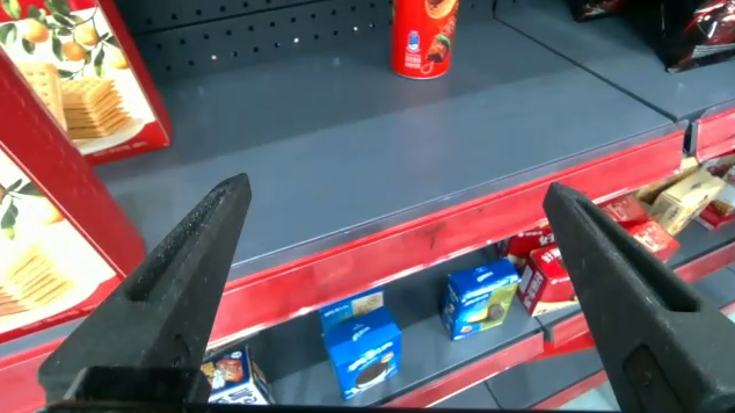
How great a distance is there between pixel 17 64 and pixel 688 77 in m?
0.58

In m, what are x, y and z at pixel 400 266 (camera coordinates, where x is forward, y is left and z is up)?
(0.276, -0.024, -0.043)

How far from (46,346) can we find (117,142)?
0.559 ft

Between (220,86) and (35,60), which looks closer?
(35,60)

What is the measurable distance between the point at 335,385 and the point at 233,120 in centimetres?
43.4

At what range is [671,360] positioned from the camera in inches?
2.87

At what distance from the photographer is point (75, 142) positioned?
0.30m

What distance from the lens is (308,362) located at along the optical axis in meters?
0.62

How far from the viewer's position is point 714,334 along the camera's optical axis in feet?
0.24

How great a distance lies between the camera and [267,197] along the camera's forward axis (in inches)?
11.36

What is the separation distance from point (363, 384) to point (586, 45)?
21.06 inches

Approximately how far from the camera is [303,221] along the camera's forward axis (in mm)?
270

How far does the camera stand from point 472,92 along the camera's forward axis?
0.39 meters

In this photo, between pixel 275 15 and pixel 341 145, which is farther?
pixel 275 15

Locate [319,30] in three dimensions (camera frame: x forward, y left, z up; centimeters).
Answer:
(45.0, 5.6, 20.4)

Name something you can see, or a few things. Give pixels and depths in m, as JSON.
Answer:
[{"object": "can", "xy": [422, 36], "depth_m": 0.374}]

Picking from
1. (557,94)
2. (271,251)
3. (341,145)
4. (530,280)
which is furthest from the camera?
(530,280)

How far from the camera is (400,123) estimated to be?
13.84 inches
